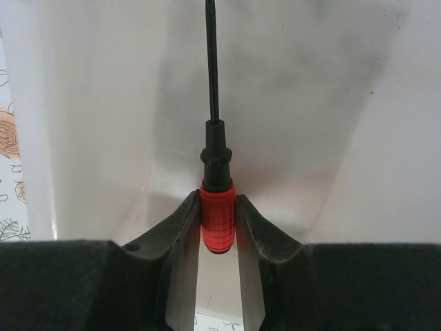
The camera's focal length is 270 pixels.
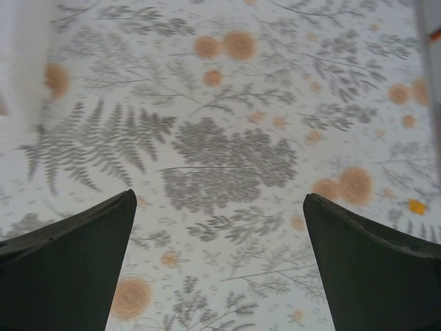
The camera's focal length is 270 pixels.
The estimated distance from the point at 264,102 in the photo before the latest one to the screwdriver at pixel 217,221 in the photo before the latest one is 6.4 cm.
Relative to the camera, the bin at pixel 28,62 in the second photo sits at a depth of 23.0 cm.
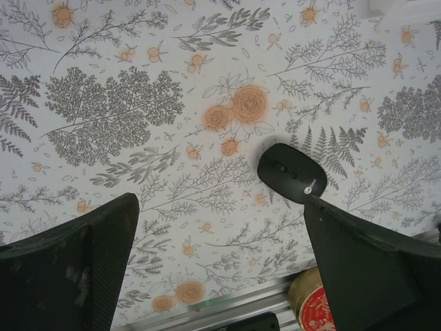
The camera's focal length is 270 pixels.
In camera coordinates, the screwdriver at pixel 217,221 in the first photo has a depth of 13.9 cm.
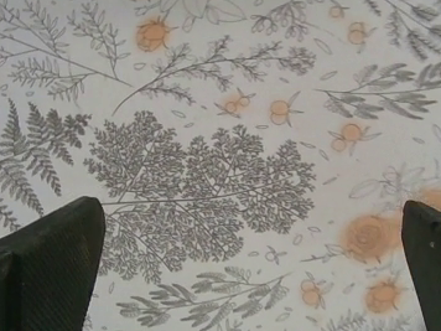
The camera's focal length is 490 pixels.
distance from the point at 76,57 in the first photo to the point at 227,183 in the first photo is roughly 9.7 cm
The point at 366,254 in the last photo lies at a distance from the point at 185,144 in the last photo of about 13.5 cm.
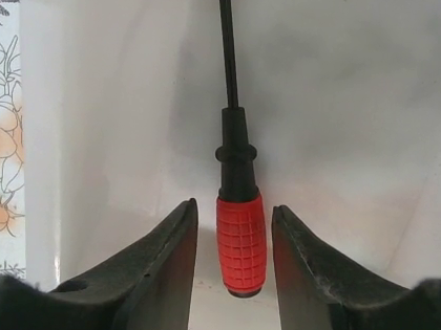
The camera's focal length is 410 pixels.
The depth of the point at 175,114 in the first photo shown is 13.9 cm.
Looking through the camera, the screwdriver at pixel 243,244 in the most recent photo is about 14.6 cm away.
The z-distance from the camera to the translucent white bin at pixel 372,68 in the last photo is 13.7 cm.
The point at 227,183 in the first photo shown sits 13.2 cm from the camera.
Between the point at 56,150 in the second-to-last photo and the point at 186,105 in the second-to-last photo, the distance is 8.8 cm.
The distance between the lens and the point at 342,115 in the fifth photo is 14.6 cm.
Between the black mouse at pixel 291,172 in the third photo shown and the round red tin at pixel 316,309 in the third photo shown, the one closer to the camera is the black mouse.
